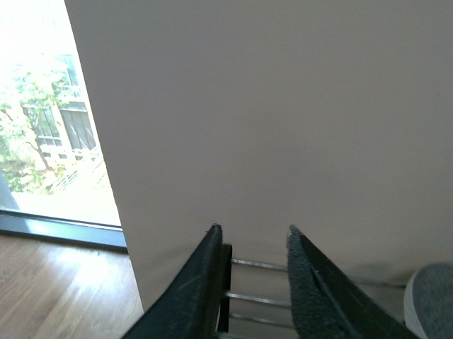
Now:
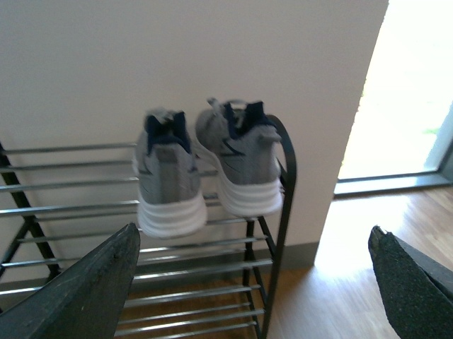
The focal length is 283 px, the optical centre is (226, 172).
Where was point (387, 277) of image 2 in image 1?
on the gripper
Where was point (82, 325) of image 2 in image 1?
on the gripper
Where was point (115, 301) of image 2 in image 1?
on the gripper
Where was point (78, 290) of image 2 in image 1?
on the gripper
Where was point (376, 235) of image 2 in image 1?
on the gripper
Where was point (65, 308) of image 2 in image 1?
on the gripper
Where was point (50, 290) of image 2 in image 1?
on the gripper
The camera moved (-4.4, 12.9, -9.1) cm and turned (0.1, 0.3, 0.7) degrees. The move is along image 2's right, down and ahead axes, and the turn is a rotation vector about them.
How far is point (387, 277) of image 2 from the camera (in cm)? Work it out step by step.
Match in image 1: it moves with the camera, so can't triangulate
Depth by eye ~ 8.7 cm
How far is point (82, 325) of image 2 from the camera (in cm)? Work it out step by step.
Match in image 1: it moves with the camera, so can't triangulate
Depth by eye ~ 6.8 cm
